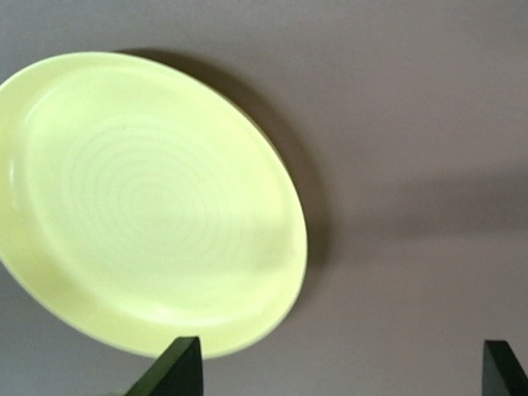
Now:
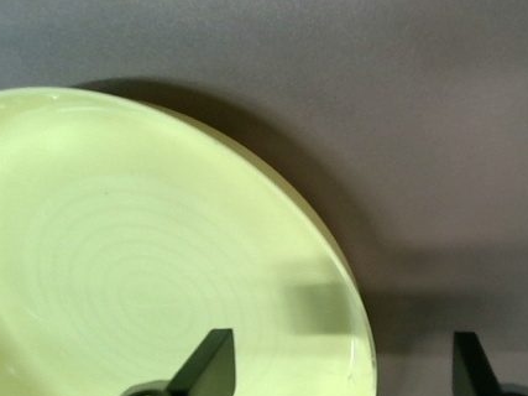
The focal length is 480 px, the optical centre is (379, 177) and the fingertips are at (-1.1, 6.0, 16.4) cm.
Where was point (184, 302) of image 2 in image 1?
[178, 207]
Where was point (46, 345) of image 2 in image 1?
[72, 243]
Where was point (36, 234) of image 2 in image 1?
[71, 159]
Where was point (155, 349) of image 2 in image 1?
[154, 243]
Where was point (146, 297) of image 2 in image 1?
[150, 204]
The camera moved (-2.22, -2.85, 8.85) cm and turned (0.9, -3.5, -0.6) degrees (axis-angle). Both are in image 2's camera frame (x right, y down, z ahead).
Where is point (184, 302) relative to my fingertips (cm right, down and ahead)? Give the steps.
Same point in image 1: (178, 207)
Lens distortion: small
Without the rotation = (178, 207) rotated by (-0.9, 3.5, 0.6) degrees = (211, 212)
Disparity in y = 212 − 302 = -90 px
Pixels from centre = 212 − 177 = 35 px
Depth = (focal length × move down − pixels from centre × move ahead) / disparity = (480 × (-2.85) − 35 × 8.85) / (-90) = (-1368 − 309.75) / (-90) = -1677.75 / (-90) = 18.6 cm
Right of the camera = (x − centre x) × depth / focal length = (184 − 379) × 18.6 / 480 = -7.6 cm
Down from the camera = (y − centre y) × depth / focal length = (302 − 177) × 18.6 / 480 = 4.8 cm
From the fingertips = (right, down, depth) − fingertips = (-7.6, 4.8, 18.6) − (-1.1, 6.0, 16.4) = (-6.5, -1.2, 2.2) cm
Between the fingers? no
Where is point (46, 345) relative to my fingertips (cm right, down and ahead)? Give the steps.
Same point in image 1: (72, 243)
Lens distortion: small
Without the rotation = (72, 243) rotated by (-0.9, 3.5, 0.6) degrees = (111, 245)
Disparity in y = 245 − 345 = -100 px
Pixels from centre = 245 − 177 = 68 px
Depth = (focal length × move down − pixels from centre × move ahead) / disparity = (480 × (-2.85) − 68 × 8.85) / (-100) = (-1368 − 601.8) / (-100) = -1969.8 / (-100) = 19.7 cm
Right of the camera ≈ -13.8 cm
Down from the camera ≈ 7.0 cm
From the fingertips = (right, down, depth) − fingertips = (-13.8, 7.0, 19.7) − (-1.1, 6.0, 16.4) = (-12.7, 1.0, 3.3) cm
Between the fingers? no
